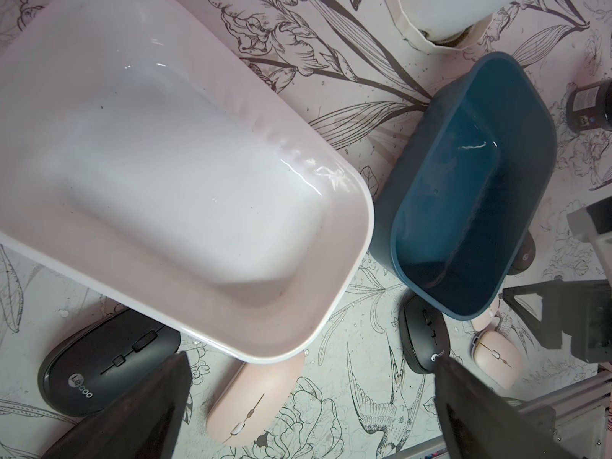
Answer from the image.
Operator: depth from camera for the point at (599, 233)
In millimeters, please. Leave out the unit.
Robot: 250
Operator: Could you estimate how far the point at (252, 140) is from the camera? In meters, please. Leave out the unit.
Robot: 0.241
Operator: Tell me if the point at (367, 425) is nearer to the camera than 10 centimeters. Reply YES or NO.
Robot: NO
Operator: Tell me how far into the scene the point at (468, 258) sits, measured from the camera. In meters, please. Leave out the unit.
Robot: 0.320
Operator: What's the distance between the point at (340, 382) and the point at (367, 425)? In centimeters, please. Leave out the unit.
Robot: 7.4
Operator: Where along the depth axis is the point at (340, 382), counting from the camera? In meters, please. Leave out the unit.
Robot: 0.302
